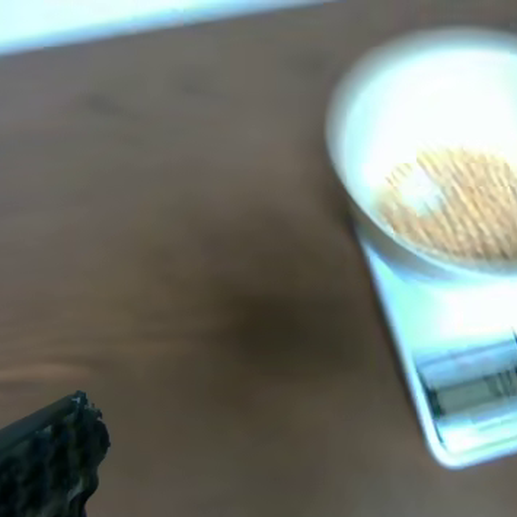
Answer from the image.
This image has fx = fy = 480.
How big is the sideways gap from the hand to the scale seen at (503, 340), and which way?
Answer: right 11.1cm
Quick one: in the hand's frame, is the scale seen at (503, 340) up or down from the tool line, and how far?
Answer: down 10.1cm
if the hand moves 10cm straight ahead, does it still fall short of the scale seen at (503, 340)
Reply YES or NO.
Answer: YES
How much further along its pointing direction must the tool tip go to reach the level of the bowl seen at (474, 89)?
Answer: 27.0cm
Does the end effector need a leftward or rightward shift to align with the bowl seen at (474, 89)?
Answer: right
